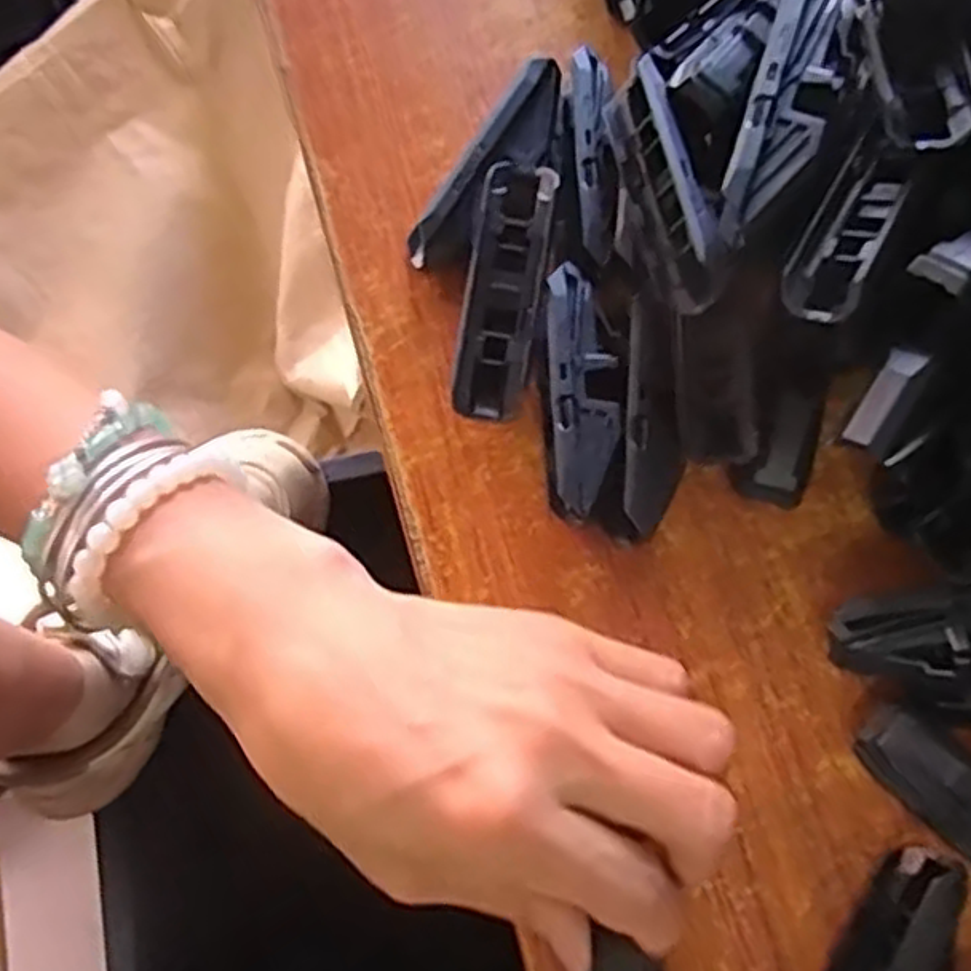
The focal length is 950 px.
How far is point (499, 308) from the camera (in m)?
0.268
